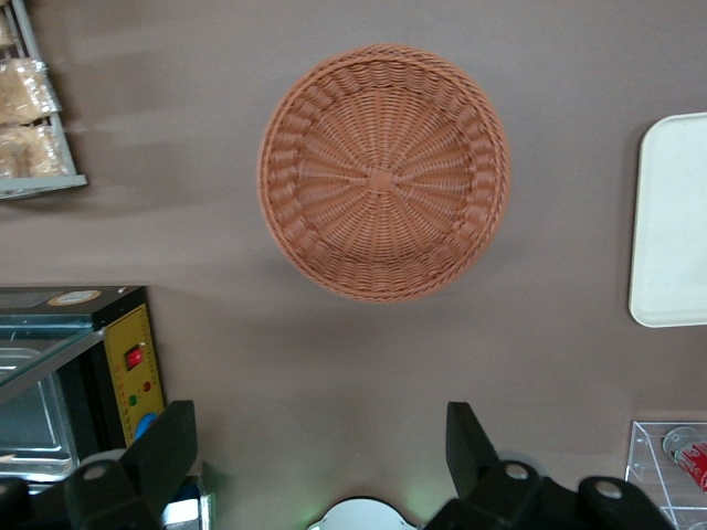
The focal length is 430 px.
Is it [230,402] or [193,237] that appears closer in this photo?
[193,237]

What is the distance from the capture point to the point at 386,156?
1.749ft

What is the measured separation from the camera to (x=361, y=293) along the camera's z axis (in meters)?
0.540

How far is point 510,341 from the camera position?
0.595 metres

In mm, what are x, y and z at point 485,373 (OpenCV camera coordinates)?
(184, 147, 610)

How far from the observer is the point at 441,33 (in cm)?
50.1

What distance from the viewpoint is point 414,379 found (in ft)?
2.040

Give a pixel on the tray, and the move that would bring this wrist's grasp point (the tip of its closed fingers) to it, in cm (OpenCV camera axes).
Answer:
(674,221), offset (41.1, -11.4, 37.1)

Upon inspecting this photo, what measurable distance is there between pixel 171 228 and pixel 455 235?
1.260 ft

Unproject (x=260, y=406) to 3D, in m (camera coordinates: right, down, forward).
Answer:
(-0.148, 0.209, 0.656)

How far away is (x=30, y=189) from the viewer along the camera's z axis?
1.695ft

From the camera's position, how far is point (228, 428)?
671 mm

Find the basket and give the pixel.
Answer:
(382, 175)

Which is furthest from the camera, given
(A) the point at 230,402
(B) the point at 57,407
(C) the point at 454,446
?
(A) the point at 230,402

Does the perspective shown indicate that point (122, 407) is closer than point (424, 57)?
No

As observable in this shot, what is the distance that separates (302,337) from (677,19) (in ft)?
1.949

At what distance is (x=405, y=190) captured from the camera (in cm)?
54.1

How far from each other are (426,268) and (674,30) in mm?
384

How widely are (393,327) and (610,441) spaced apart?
36.2 centimetres
